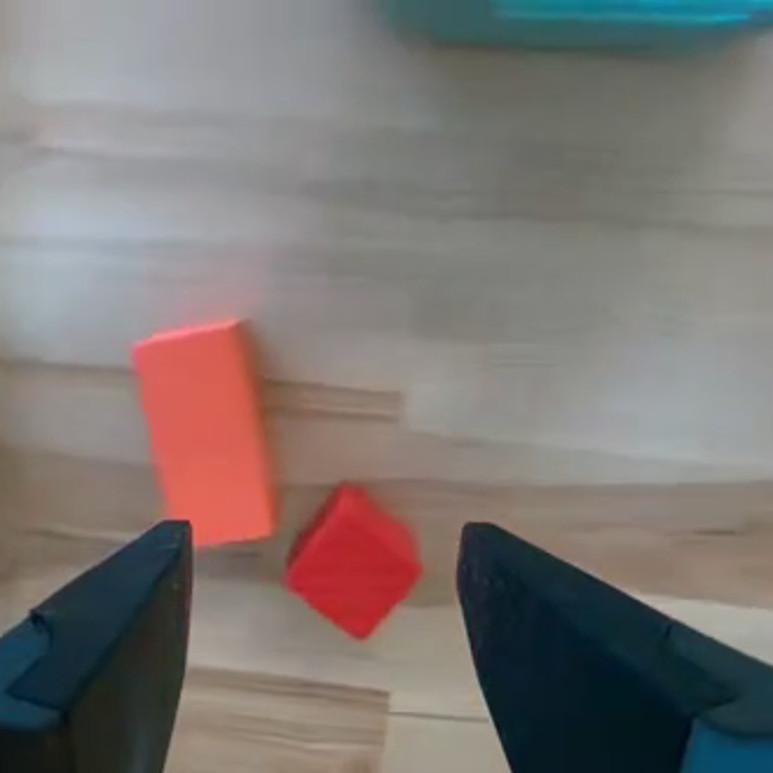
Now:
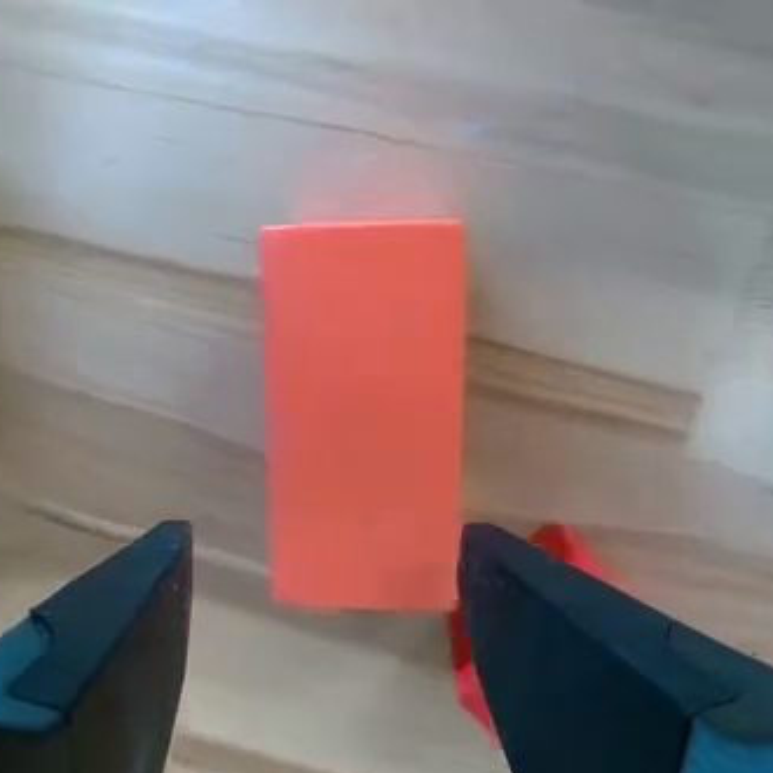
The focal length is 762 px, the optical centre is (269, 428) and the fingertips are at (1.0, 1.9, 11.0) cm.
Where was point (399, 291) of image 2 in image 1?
[206, 366]
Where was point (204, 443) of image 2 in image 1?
[125, 470]
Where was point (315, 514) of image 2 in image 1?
[185, 491]
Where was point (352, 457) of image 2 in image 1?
[198, 456]
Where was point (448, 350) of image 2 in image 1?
[244, 396]
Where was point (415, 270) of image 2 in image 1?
[212, 354]
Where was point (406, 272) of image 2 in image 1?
[208, 356]
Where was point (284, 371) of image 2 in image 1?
[153, 416]
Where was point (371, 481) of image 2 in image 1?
[210, 467]
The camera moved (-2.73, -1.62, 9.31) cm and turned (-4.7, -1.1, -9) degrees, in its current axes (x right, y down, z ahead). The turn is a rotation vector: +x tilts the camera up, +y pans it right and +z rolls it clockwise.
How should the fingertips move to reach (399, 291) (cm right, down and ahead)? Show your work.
Same point in image 1: (206, 366)
Lens distortion: small
Without the rotation = (206, 366) rotated by (4.7, 1.1, 9) degrees = (236, 295)
Disparity in x = 236 - 399 = -163 px
Pixels from centre = 236 - 269 = -33 px
Depth = (focal length * move right - pixels from centre * move ahead) / disparity = (762 * (-2.73) - (-33) * 9.31) / (-163) = (-2080.26 - (-307.23)) / (-163) = -1773.03 / (-163) = 10.9 cm
Right of the camera = (x - centre x) * depth / focal length = (399 - 269) * 10.9 / 762 = 1.9 cm
Down from the camera = (y - centre y) * depth / focal length = (291 - 428) * 10.9 / 762 = -2.0 cm
From the fingertips = (right, down, depth) - fingertips = (1.9, -2.0, 10.9) - (1.0, 1.9, 11.0) = (0.9, -3.9, -0.1) cm
Between the fingers? no
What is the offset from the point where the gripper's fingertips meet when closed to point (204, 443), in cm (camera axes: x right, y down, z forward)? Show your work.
Same point in image 1: (125, 470)
Lens distortion: small
Without the rotation = (125, 470) rotated by (4.7, 1.1, 9) degrees = (140, 386)
Disparity in x = 140 - 204 = -64 px
Pixels from centre = 140 - 269 = -129 px
Depth = (focal length * move right - pixels from centre * move ahead) / disparity = (762 * (-2.73) - (-129) * 9.31) / (-64) = (-2080.26 - (-1200.99)) / (-64) = -879.27 / (-64) = 13.7 cm
Right of the camera = (x - centre x) * depth / focal length = (204 - 269) * 13.7 / 762 = -1.2 cm
Down from the camera = (y - centre y) * depth / focal length = (443 - 428) * 13.7 / 762 = 0.3 cm
From the fingertips = (right, down, depth) - fingertips = (-1.2, 0.3, 13.7) - (1.0, 1.9, 11.0) = (-2.2, -1.6, 2.7) cm
Between the fingers? no
